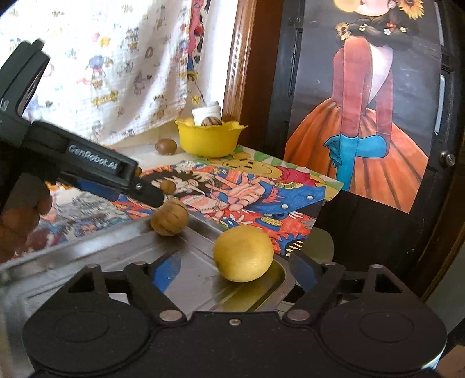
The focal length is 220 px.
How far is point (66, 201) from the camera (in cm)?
28.6
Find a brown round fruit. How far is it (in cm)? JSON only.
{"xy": [165, 146], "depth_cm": 58.7}
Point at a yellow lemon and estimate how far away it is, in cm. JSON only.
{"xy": [243, 251], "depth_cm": 18.4}
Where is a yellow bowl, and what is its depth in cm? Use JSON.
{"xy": [217, 141], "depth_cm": 56.5}
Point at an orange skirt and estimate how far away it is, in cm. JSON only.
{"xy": [389, 180], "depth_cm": 68.0}
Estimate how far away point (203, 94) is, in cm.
69.5
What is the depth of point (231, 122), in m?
0.69
